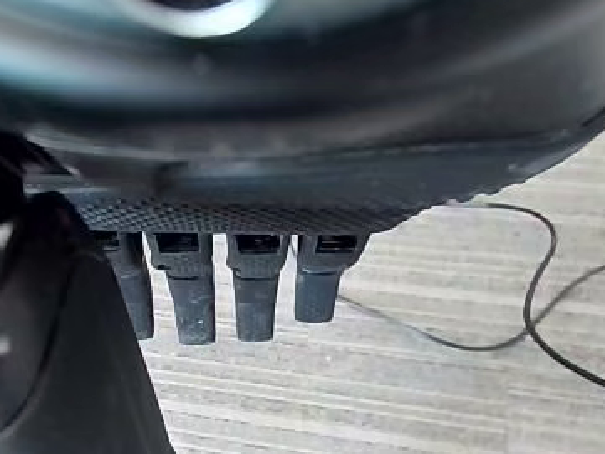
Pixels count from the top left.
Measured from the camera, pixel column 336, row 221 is 0.090 m away.
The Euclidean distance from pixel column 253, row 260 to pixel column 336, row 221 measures 0.057 m.
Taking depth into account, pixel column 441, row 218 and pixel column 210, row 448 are 0.439 m apart.
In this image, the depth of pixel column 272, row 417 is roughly 0.643 m.
